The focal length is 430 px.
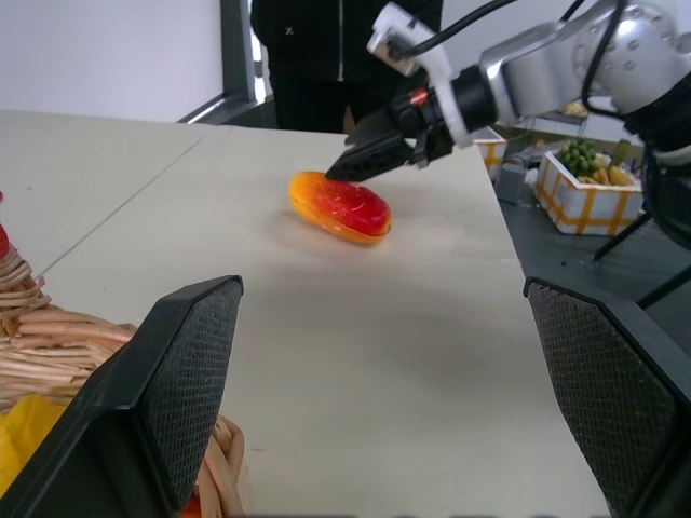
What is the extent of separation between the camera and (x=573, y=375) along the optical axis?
0.083 m

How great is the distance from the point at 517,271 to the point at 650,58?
0.174m

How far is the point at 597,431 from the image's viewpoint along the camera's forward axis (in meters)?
0.075

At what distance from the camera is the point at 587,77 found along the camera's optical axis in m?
0.275

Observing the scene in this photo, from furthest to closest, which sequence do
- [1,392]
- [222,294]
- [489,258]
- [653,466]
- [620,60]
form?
[489,258]
[620,60]
[1,392]
[222,294]
[653,466]

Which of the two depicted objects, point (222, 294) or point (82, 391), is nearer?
point (82, 391)

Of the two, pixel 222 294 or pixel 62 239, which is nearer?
pixel 222 294

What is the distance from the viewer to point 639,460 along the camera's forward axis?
6.4 centimetres

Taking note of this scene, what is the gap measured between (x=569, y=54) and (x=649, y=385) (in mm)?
280

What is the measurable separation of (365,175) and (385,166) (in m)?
0.020

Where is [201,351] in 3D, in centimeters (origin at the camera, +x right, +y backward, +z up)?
(-2.6, -7.7, -1.7)

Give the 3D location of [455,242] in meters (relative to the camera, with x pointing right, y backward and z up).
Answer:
(0.101, -0.395, 0.017)

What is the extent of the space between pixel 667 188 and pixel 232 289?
348 mm

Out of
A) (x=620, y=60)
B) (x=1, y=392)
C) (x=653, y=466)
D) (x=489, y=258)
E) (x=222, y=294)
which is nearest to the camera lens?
(x=653, y=466)

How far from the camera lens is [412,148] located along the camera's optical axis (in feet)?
1.085

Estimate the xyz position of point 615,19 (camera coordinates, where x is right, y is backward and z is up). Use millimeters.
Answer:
(163, -253, 145)

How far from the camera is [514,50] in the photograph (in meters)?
0.288

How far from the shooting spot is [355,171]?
13.97 inches

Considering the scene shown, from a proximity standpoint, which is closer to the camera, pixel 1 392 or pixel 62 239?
pixel 1 392

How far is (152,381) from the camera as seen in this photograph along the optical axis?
0.200 feet

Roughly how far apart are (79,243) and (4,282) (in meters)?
0.260

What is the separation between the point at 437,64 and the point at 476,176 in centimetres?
25.0

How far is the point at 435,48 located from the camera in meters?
0.293
